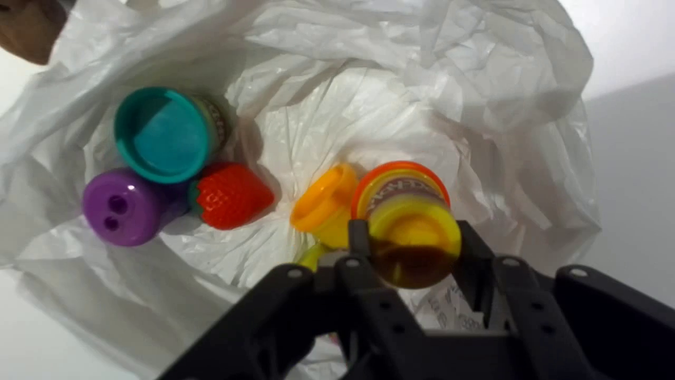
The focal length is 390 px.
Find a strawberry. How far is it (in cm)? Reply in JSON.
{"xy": [234, 196], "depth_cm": 22.7}
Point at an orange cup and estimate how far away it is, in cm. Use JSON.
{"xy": [322, 197], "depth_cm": 20.2}
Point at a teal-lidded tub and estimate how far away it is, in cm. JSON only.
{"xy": [166, 134], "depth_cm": 20.5}
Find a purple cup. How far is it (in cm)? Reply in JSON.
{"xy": [122, 208], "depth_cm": 21.4}
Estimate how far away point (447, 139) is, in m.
0.24
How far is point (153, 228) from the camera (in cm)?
21.7
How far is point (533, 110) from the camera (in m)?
0.19
